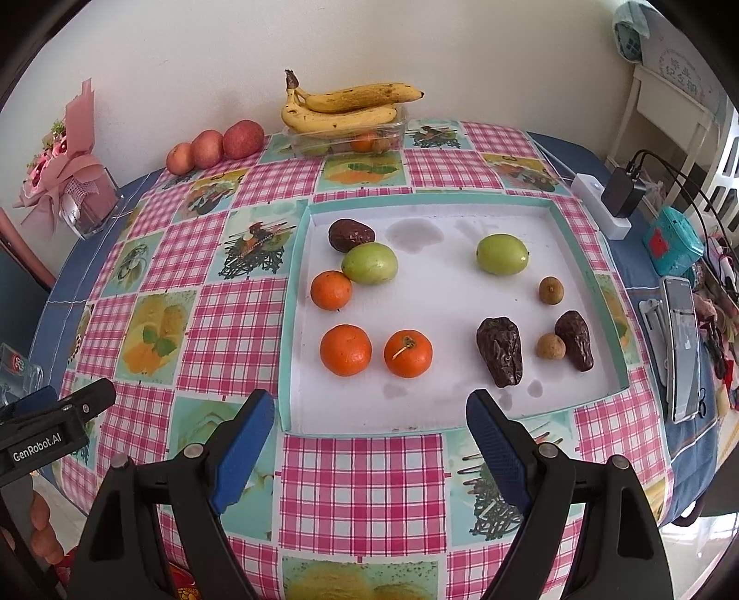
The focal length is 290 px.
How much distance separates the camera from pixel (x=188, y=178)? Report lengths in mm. 428mm.
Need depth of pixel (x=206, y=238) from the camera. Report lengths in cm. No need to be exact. 33cm.
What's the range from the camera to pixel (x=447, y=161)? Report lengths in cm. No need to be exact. 36cm.
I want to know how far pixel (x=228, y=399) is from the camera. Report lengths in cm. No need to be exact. 22cm.
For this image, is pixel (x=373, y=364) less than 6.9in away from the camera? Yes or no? No.
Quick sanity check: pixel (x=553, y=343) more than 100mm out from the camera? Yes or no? Yes.
